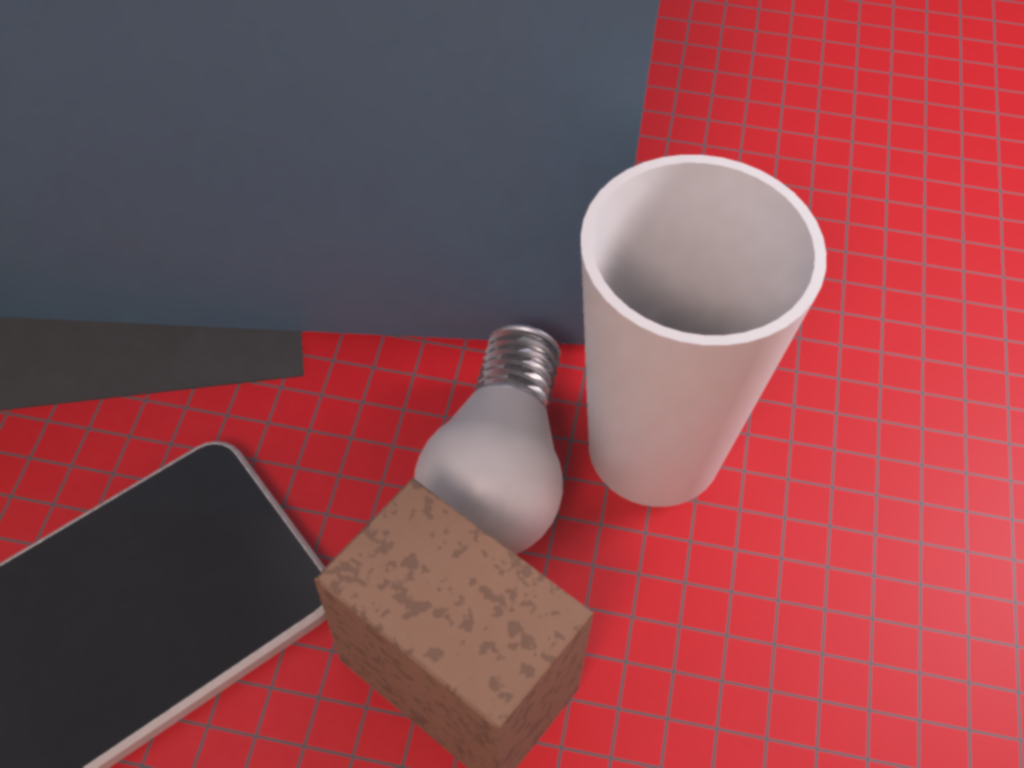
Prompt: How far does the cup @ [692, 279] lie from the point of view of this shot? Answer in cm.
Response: about 37 centimeters

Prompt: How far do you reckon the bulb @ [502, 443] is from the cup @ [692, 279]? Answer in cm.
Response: about 8 centimeters

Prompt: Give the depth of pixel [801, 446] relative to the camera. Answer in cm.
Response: about 41 centimeters

